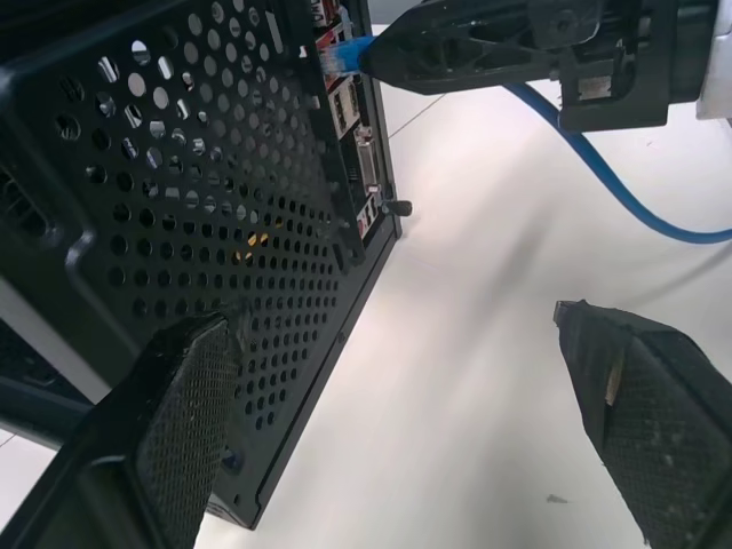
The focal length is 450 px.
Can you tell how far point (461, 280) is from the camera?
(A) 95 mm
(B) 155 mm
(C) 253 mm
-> (C)
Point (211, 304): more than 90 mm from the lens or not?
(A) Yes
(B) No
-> (A)
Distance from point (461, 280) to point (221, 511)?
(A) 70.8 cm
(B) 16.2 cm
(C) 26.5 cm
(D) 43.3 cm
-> (B)
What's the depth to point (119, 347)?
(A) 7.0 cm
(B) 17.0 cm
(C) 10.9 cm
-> (C)
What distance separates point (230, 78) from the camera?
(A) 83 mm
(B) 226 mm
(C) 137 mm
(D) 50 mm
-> (C)
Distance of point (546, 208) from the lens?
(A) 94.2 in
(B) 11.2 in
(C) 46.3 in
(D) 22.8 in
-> (B)
